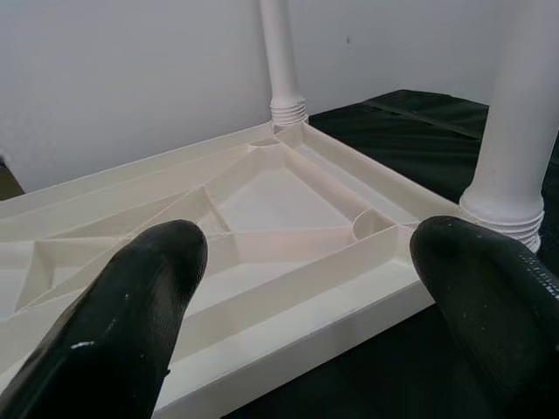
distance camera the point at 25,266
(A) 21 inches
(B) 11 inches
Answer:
B
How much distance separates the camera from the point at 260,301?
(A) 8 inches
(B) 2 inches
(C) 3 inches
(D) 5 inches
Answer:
A
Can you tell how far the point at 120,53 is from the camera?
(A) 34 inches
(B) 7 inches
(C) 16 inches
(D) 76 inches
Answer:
C
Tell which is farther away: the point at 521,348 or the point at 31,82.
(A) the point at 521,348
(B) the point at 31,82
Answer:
B
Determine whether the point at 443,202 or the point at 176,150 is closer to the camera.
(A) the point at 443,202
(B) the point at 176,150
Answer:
A
